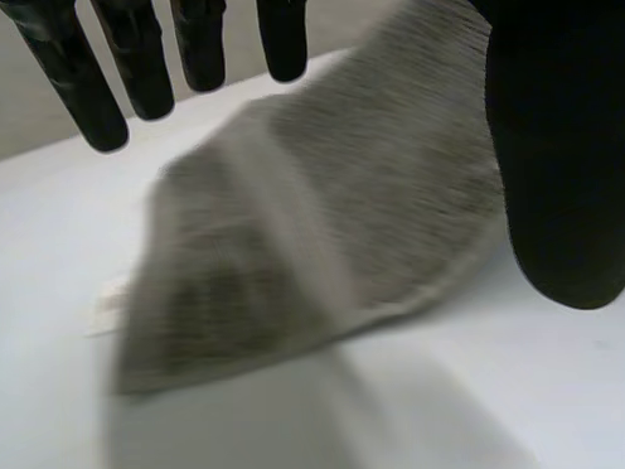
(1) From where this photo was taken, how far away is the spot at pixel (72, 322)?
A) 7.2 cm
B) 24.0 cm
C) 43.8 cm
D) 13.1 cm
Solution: B
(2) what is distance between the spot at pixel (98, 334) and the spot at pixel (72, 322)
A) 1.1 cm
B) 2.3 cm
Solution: B
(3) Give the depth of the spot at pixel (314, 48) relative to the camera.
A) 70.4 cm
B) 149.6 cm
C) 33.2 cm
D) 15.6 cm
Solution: A
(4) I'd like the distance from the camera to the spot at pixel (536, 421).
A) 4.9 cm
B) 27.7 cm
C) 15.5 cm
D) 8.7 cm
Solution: C
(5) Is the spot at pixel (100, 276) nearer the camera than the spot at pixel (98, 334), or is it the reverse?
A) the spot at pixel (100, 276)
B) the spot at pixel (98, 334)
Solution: B
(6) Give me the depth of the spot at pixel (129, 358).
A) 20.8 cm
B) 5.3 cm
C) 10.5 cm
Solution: A
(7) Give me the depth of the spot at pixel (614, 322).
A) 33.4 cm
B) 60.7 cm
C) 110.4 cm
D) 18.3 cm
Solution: D
